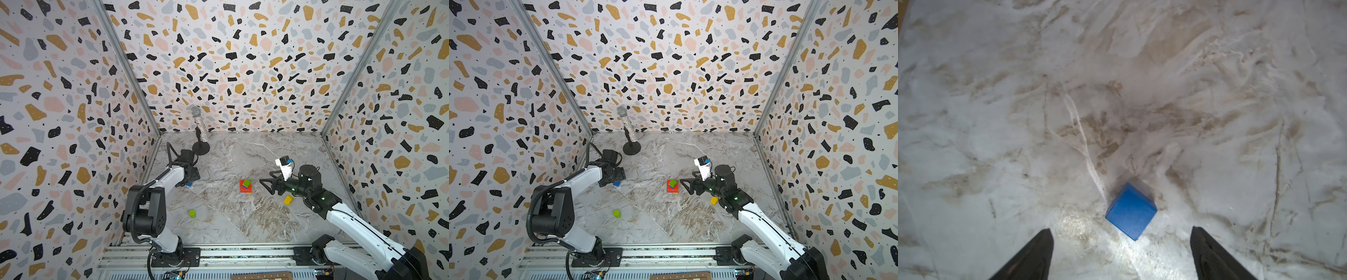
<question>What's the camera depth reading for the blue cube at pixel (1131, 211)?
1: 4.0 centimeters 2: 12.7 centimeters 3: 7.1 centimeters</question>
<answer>2: 12.7 centimeters</answer>
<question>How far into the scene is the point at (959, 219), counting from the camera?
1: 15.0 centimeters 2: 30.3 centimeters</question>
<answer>1: 15.0 centimeters</answer>
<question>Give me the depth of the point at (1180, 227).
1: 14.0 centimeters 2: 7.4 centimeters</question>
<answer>1: 14.0 centimeters</answer>
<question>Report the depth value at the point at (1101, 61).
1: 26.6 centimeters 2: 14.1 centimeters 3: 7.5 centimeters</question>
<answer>2: 14.1 centimeters</answer>
